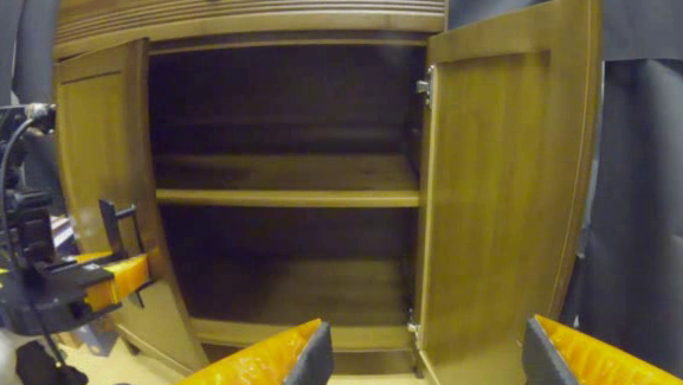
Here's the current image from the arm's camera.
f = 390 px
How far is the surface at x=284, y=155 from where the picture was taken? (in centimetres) 73.9
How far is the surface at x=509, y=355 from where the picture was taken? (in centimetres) 24.8
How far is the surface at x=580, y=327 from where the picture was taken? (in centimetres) 101.8
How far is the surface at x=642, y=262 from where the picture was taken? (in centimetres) 70.6
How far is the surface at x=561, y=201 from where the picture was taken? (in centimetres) 18.1
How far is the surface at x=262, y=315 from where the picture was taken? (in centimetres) 67.7
